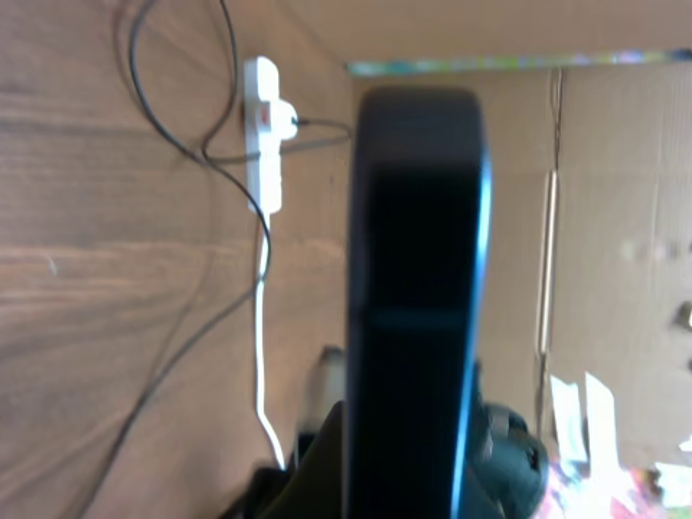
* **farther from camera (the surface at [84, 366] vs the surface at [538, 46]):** the surface at [538, 46]
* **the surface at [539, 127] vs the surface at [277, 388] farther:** the surface at [539, 127]
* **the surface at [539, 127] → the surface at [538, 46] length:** 16.2 cm
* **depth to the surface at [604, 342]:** 94.2 cm
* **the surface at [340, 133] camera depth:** 100.4 cm
